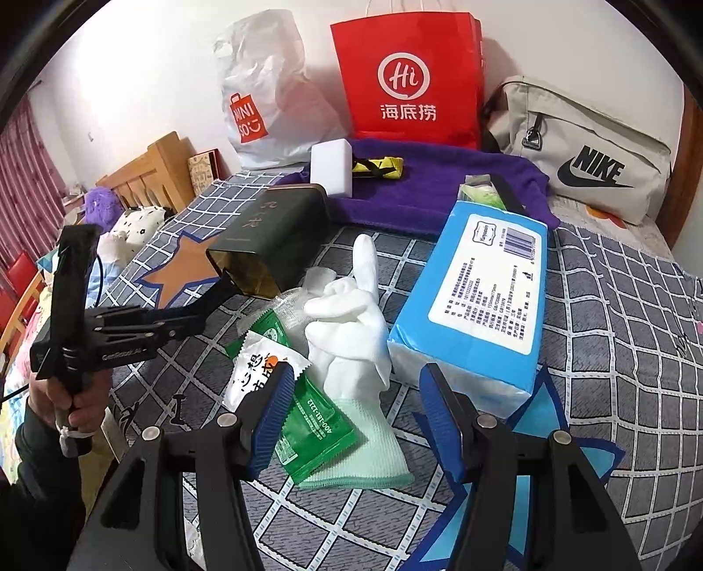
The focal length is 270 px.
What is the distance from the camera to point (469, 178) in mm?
290

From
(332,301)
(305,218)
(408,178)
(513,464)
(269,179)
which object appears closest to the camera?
(513,464)

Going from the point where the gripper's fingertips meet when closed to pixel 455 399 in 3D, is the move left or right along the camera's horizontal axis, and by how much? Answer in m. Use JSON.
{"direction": "right", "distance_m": 0.034}

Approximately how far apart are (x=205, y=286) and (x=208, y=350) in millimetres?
95

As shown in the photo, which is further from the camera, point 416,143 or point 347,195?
point 416,143

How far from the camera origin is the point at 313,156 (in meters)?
0.33

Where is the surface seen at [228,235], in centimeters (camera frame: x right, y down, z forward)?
(-12.2, -6.0, 23.1)

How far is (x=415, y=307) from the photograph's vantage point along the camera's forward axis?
15.8 centimetres

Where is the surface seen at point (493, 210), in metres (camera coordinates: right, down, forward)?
(0.117, -0.075, 0.202)

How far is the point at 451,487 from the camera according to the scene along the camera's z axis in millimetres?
130

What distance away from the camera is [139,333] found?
0.16 metres

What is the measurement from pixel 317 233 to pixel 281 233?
0.06m

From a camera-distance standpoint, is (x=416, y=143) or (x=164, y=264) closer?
(x=164, y=264)

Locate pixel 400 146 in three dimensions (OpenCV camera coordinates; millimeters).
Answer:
(72, -253, 394)

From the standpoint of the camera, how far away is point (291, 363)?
0.17 meters

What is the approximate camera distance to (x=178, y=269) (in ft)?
1.05

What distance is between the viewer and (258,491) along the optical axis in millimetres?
143

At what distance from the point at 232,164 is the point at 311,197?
2.281 ft

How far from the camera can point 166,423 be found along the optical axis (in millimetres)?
175

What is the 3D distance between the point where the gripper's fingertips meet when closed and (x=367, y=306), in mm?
51

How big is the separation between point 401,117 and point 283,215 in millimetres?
296

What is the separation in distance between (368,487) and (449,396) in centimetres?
9.6

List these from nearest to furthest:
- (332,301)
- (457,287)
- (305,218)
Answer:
(457,287), (332,301), (305,218)

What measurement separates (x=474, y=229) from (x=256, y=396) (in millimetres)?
186

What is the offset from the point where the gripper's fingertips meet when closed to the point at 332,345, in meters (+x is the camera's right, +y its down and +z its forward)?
(-0.017, -0.007, 0.040)

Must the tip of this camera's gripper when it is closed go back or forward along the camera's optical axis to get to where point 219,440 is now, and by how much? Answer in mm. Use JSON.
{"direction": "back", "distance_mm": 66}

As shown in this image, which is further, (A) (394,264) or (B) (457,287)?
(A) (394,264)
